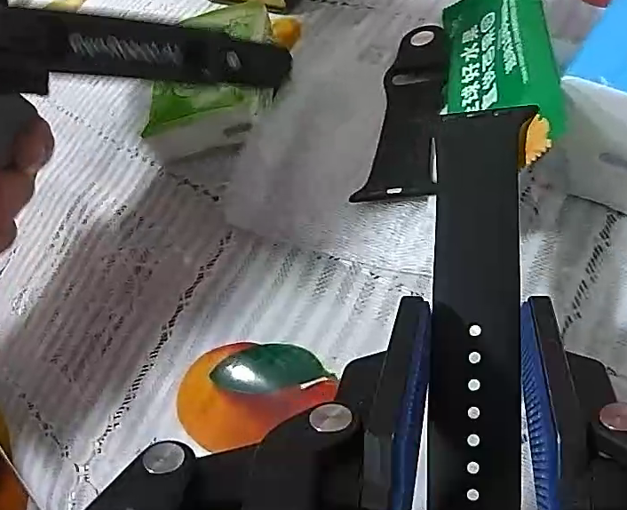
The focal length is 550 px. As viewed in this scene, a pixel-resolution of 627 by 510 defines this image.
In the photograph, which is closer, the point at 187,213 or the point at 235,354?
the point at 235,354

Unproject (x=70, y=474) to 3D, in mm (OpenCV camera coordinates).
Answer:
(-100, 86, 188)

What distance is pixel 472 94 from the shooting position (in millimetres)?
171

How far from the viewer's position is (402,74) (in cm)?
21.5

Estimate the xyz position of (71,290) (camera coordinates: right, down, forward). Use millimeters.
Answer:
(-111, 19, 230)

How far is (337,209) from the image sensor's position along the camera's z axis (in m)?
0.196

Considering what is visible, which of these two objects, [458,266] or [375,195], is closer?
[458,266]

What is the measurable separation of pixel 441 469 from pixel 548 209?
9.7 centimetres

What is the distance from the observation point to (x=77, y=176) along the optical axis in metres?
0.267

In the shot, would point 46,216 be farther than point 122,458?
Yes

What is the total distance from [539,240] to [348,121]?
9.3 cm

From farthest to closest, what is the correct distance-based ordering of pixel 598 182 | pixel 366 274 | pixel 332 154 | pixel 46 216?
pixel 46 216 > pixel 332 154 > pixel 366 274 > pixel 598 182

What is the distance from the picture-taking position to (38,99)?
1.076 ft

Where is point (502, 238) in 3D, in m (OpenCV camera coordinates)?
(0.044, -0.003, 0.123)

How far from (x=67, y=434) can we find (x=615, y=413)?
0.198 m

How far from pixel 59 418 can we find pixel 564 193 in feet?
0.694

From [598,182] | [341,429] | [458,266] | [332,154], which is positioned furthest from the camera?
[332,154]

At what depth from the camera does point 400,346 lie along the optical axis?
0.333 ft

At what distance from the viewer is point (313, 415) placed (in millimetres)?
86

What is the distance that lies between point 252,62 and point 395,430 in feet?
0.517

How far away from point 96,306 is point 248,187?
84 mm

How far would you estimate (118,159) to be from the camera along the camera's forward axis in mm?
260

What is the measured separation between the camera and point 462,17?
208 mm
